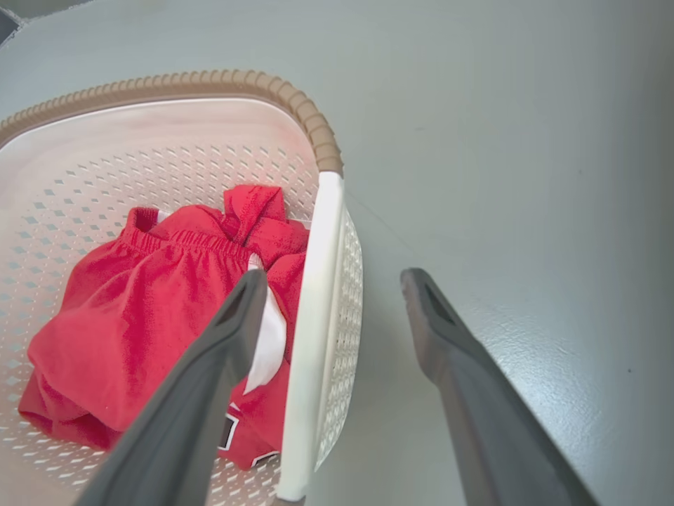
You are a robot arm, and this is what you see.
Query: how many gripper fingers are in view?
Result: two
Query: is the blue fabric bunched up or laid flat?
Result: There's no blue fabric in view; the fabric is red, and it's bunched up.
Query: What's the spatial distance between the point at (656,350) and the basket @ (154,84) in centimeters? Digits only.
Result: 32.7
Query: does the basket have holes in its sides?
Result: yes, lots of small ones
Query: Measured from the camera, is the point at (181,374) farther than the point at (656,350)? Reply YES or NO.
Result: NO
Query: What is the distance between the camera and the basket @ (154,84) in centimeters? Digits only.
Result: 17.1
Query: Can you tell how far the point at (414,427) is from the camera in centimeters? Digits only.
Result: 23.1
